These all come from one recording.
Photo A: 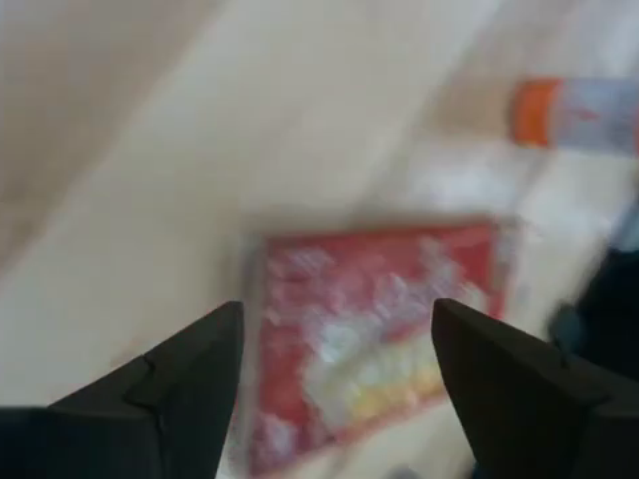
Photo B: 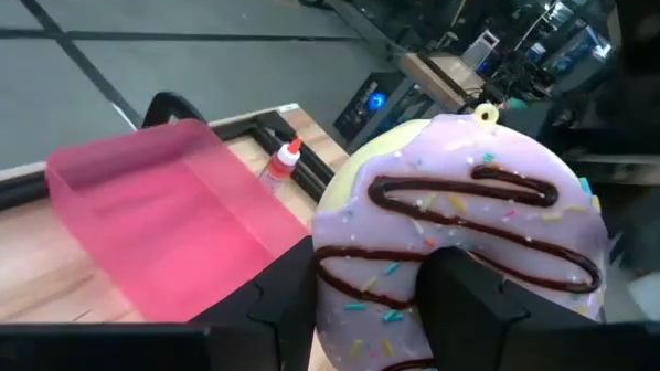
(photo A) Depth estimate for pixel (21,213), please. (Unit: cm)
11.6
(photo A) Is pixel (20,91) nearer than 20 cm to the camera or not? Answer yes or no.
Yes.
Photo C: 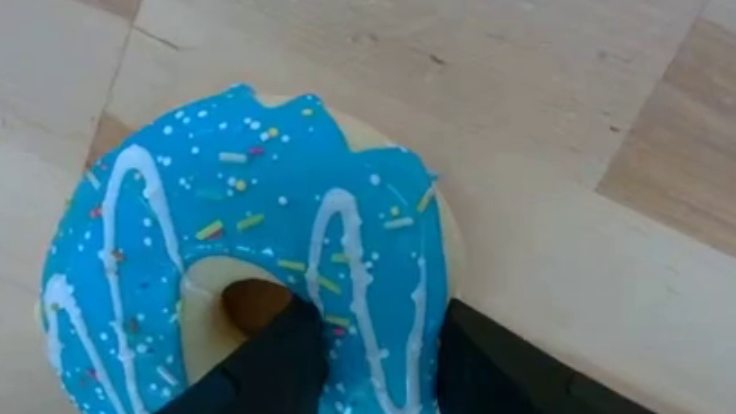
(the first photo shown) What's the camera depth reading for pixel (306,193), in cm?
16.9
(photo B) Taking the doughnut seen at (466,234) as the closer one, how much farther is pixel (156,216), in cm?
32.9
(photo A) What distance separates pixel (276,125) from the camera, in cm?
15.3
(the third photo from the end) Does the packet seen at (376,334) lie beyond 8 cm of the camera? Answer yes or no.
Yes.
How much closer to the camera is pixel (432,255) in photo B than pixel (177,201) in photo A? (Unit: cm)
5.2
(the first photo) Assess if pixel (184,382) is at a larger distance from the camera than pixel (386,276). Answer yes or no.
No.
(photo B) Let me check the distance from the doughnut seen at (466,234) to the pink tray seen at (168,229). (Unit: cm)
39.7
